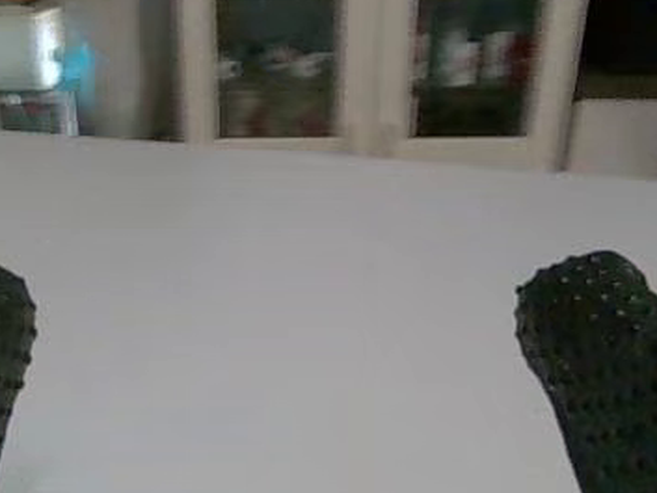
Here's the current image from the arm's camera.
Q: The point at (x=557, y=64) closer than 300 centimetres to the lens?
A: Yes
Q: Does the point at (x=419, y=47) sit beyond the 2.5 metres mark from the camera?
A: No
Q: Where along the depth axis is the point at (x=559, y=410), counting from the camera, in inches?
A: That's 4.0 inches.
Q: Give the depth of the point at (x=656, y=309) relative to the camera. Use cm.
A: It's 8.8 centimetres away.
